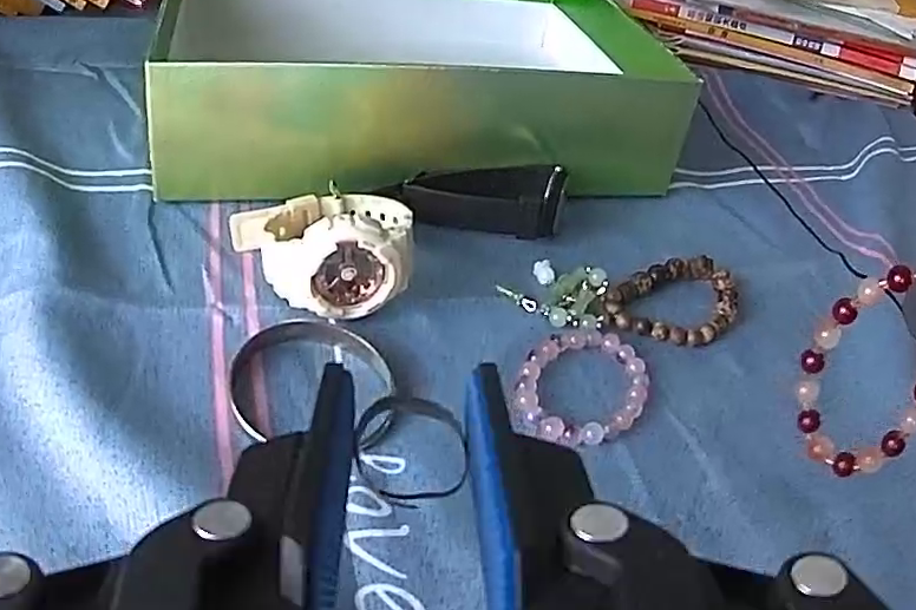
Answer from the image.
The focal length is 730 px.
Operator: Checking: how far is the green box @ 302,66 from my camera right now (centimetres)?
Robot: 30.2 centimetres
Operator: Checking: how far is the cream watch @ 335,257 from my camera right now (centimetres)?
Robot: 26.9 centimetres
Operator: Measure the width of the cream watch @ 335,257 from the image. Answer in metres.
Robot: 0.058 metres
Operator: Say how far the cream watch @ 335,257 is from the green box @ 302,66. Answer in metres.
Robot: 0.086 metres
